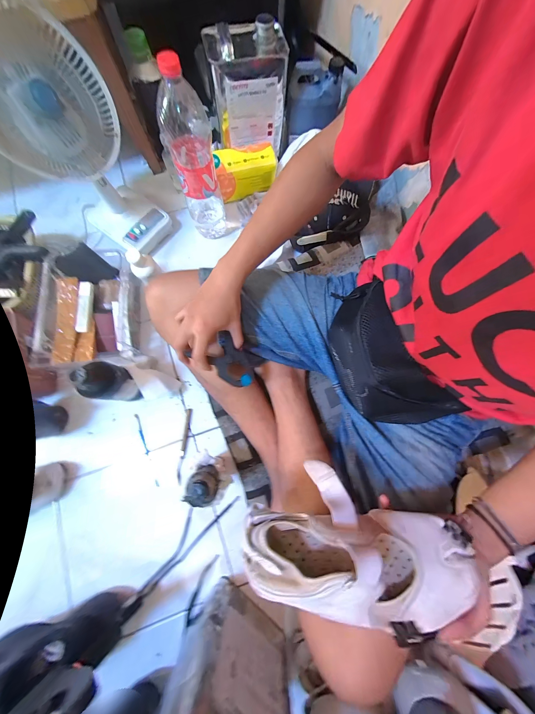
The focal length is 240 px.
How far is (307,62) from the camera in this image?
1.723 ft

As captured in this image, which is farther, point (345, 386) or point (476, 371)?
point (345, 386)

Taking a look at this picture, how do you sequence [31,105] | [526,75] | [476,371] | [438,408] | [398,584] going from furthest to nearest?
1. [31,105]
2. [438,408]
3. [398,584]
4. [476,371]
5. [526,75]

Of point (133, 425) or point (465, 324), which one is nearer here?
point (465, 324)

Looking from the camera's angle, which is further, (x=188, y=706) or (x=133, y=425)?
(x=133, y=425)

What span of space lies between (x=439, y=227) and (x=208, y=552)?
2.071 feet

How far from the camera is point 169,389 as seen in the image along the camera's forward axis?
51.6 cm

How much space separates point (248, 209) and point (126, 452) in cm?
67.4

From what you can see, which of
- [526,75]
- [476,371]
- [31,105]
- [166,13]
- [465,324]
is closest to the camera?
[526,75]

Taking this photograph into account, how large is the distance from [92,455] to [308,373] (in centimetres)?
50.6

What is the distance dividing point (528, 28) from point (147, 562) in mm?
777

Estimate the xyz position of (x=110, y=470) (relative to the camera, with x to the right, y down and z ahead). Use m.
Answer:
(-0.343, 0.249, 0.519)

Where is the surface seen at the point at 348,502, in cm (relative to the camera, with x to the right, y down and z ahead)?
(9.5, 17.1, 27.9)

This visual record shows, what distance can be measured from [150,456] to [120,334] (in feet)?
0.895

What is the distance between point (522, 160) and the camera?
0.469ft

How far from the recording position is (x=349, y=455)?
1.332 ft

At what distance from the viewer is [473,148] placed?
0.533 ft

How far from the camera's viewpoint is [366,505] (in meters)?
0.344

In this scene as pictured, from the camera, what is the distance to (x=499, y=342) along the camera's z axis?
19.7cm

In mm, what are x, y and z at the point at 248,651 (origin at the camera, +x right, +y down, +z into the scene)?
(-30, 461, 372)

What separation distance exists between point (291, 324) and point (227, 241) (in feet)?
1.204

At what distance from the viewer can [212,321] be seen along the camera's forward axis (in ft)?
1.164

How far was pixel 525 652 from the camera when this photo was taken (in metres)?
0.363
